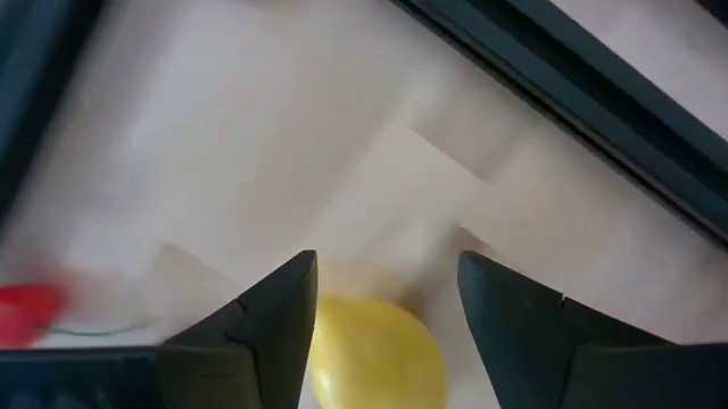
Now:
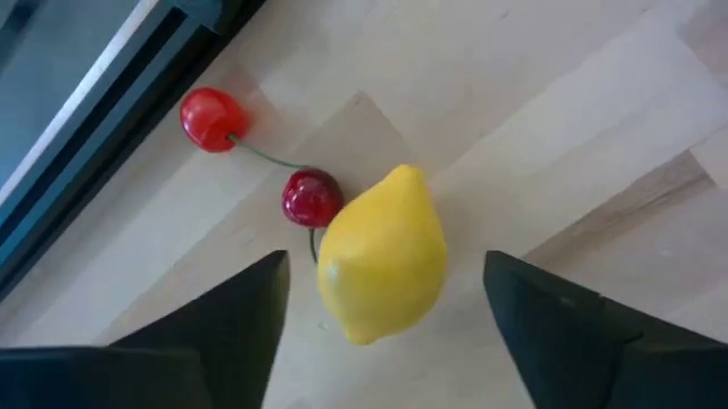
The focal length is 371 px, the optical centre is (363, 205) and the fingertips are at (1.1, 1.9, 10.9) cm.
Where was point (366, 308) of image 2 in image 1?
out of view
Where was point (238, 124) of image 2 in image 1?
[48, 312]
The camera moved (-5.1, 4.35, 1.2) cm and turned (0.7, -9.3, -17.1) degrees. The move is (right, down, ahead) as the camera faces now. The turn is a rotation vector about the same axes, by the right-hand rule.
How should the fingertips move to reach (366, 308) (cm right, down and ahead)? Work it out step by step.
Match in image 1: out of view, so can't triangulate
Depth by eye ≈ 11.4 cm
Right of the camera = (x − centre x) × depth ÷ focal length = (366 − 363) × 11.4 ÷ 371 = 0.1 cm
Down from the camera = (y − centre y) × depth ÷ focal length = (308 − 205) × 11.4 ÷ 371 = 3.2 cm
Offset = (right, down, depth) − fingertips = (0.1, 3.2, 11.4) − (1.1, 1.9, 10.9) = (-1.0, 1.3, 0.5) cm
Between the fingers? maybe
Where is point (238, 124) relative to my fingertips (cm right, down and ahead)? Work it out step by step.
Match in image 1: (48, 312)
Lens distortion: small
Without the rotation = (48, 312) rotated by (-0.7, 9.3, 17.1) degrees = (123, 226)
Parallax in x = 123 − 238 = -115 px
Pixels from centre = 123 − 363 = -240 px
Depth = (focal length × move right − pixels from centre × move ahead) ÷ parallax = (371 × (-5.1) − (-240) × 1.2) ÷ (-115) = (-1892.1 − (-288)) ÷ (-115) = -1604.1 ÷ (-115) = 13.9 cm
Right of the camera = (x − centre x) × depth ÷ focal length = (238 − 363) × 13.9 ÷ 371 = -4.7 cm
Down from the camera = (y − centre y) × depth ÷ focal length = (124 − 205) × 13.9 ÷ 371 = -3.0 cm
Offset = (right, down, depth) − fingertips = (-4.7, -3.0, 13.9) − (1.1, 1.9, 10.9) = (-5.8, -4.9, 3.0) cm
Between the fingers? no
